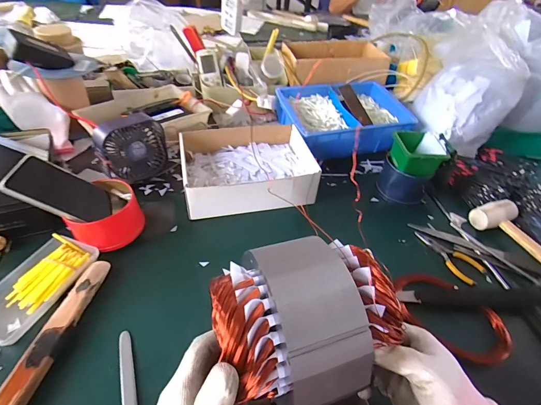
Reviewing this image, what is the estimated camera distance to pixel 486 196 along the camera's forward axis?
0.631m

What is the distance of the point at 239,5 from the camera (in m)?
0.899

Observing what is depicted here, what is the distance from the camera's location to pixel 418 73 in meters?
0.849

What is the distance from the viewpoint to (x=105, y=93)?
31.38 inches

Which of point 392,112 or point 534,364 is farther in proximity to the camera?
point 392,112

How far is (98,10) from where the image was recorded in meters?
1.432

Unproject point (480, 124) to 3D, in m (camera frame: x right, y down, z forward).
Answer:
(0.471, -0.174, 0.685)

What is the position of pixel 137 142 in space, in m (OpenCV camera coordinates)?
(-0.248, -0.111, 0.596)

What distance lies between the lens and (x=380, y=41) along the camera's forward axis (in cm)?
102.5

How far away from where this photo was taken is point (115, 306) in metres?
0.437

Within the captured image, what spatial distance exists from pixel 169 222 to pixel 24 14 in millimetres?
1193

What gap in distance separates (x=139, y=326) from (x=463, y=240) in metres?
0.557

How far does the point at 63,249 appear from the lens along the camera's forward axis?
18.84 inches

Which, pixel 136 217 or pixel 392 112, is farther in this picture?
pixel 392 112

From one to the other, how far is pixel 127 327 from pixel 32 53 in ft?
1.874

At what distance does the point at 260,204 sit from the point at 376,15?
1263mm

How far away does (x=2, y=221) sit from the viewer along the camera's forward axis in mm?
491

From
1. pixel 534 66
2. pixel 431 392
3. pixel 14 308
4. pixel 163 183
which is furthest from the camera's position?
pixel 534 66

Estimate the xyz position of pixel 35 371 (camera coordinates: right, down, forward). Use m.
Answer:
(-0.262, 0.189, 0.361)

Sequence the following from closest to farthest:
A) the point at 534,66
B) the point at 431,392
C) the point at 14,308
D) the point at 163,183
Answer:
the point at 431,392 → the point at 14,308 → the point at 163,183 → the point at 534,66

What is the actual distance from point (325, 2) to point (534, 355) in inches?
100.12

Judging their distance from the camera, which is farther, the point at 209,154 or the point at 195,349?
the point at 209,154

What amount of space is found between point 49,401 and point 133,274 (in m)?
0.170
